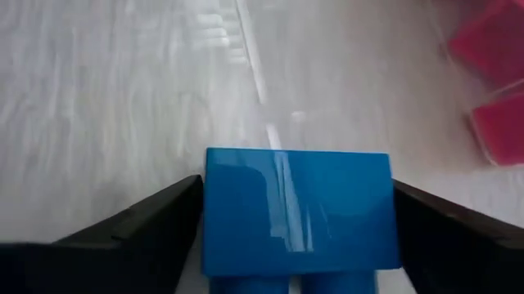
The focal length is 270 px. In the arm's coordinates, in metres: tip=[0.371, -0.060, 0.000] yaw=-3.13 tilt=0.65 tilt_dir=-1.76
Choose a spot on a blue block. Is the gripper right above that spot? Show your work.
Blue block: pixel (299, 211)
Where the gripper would land: (285, 192)
Offset right in the image ≈ -0.002 m
Offset up in the image ≈ -0.008 m
Image right, in the arm's axes = (cos(yaw), sin(yaw)) = (cos(-3.13), sin(-3.13)) = (-1.000, -0.012)
Image up, in the arm's axes = (-sin(yaw), cos(yaw)) = (0.012, -1.000)
Move = offset right * image right + offset up * image up = -0.002 * (-1.000, -0.012) + (-0.008) * (0.012, -1.000) = (0.002, 0.008) m
Target = tip + move = (0.371, -0.060) + (0.002, 0.008) = (0.373, -0.052) m
Distance to move = sqrt(0.002^2 + 0.008^2) = 0.008 m
Lined up (within 0.02 m)? 0.008 < 0.02, so yes
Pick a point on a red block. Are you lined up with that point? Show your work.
Red block: pixel (497, 117)
Where the gripper would land: (285, 192)
Offset right in the image ≈ 0.101 m
Offset up in the image ≈ 0.036 m
Image right, in the arm's axes = (cos(yaw), sin(yaw)) = (cos(-3.13), sin(-3.13)) = (-1.000, -0.012)
Image up, in the arm's axes = (-sin(yaw), cos(yaw)) = (0.012, -1.000)
Move = offset right * image right + offset up * image up = 0.101 * (-1.000, -0.012) + 0.036 * (0.012, -1.000) = (-0.101, -0.037) m
Target = tip + move = (0.371, -0.060) + (-0.101, -0.037) = (0.270, -0.097) m
Distance to move = sqrt((-0.101)^2 + (-0.037)^2) = 0.108 m
Lined up (within 0.02 m)? 0.108 >= 0.02, so no
